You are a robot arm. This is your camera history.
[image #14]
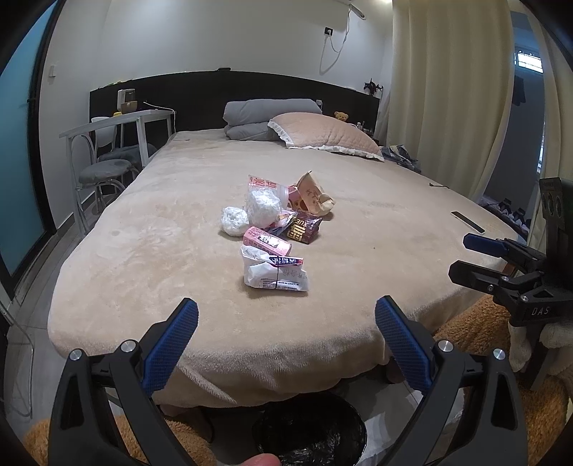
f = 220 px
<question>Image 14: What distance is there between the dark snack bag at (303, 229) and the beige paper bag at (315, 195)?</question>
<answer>0.096 m</answer>
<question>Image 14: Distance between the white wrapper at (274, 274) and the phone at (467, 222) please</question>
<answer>0.706 m</answer>
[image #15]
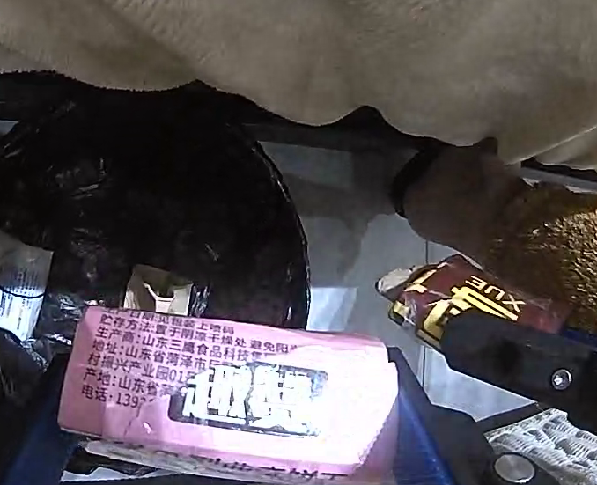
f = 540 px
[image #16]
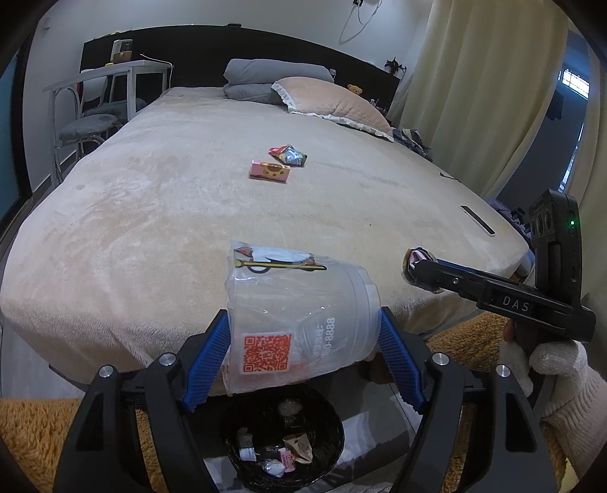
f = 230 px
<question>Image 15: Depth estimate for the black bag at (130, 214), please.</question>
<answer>0.427 m</answer>
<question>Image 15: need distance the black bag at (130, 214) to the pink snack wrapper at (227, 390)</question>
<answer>0.360 m</answer>
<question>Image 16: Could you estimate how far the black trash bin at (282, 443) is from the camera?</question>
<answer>0.409 m</answer>
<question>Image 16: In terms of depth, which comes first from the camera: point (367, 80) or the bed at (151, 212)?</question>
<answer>the bed at (151, 212)</answer>
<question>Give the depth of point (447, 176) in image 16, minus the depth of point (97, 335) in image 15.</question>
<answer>0.856 m</answer>
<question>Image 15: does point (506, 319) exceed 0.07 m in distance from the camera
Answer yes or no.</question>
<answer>yes</answer>
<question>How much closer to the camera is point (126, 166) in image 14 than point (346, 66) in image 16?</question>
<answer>0.640 m</answer>
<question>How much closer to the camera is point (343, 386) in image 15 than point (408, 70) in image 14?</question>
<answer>1.326 m</answer>
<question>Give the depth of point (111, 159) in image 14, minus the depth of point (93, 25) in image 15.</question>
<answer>0.961 m</answer>
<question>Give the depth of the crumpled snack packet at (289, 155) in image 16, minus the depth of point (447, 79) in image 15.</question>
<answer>0.272 m</answer>
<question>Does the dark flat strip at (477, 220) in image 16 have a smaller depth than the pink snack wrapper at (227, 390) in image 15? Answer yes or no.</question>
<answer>no</answer>
